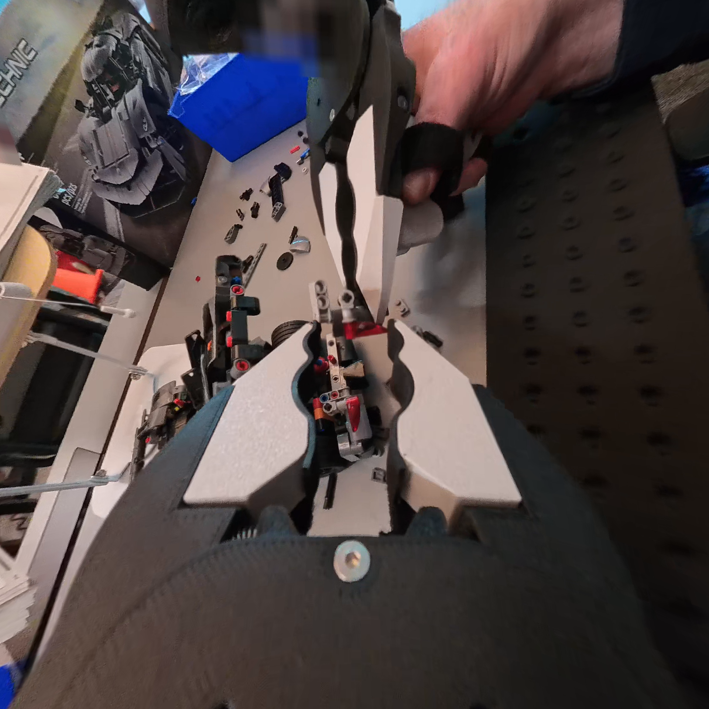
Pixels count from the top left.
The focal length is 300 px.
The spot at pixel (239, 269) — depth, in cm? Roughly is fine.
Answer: The depth is 19 cm.
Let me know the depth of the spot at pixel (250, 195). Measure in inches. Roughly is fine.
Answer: Looks like 18 in.
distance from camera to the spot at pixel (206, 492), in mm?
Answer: Maybe 64 mm.
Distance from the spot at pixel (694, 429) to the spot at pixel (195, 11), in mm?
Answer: roughly 280 mm
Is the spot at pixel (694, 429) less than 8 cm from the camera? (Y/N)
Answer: N.
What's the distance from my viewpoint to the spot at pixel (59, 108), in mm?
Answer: Looks like 392 mm.
